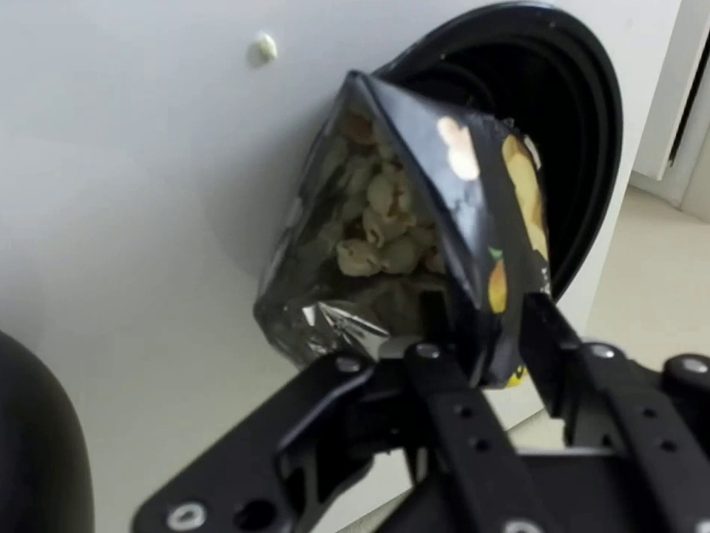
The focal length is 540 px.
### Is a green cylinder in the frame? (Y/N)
N

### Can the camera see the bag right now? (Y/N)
Y

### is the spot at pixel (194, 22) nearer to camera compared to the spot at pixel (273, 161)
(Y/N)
Y

